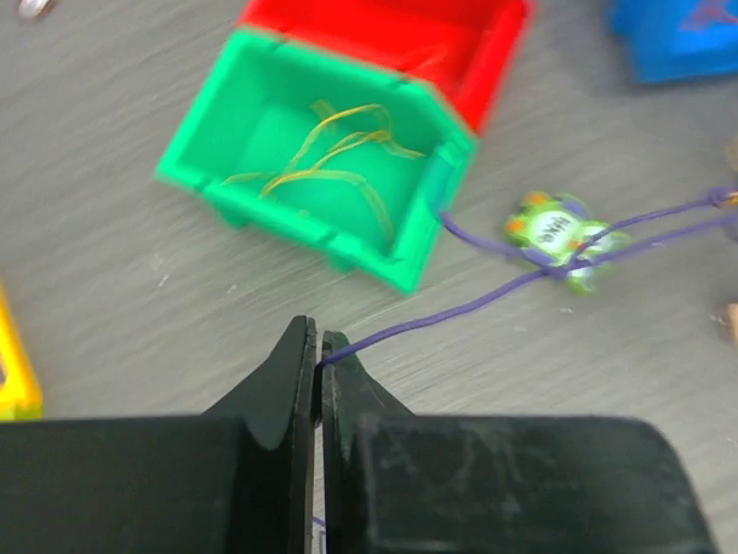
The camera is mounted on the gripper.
As far as I can tell, the point at (736, 154) is 394 millimeters from the camera.
Depth comparison of the point at (472, 52) and the point at (667, 400): the farther is the point at (472, 52).
Measured from the camera, the point at (169, 530) is 29 millimeters away.
In this image, the depth of the point at (291, 384) is roughly 96 millimeters.
The point at (508, 281) appears at a camera distance of 379 millimeters.
Going straight from the point at (472, 52) to the point at (696, 529) covers 443 millimeters.
Measured point to point, the point at (667, 400) and the point at (736, 154) are 187 millimeters apart.
The camera is separated from the point at (696, 529) by 32 millimeters.
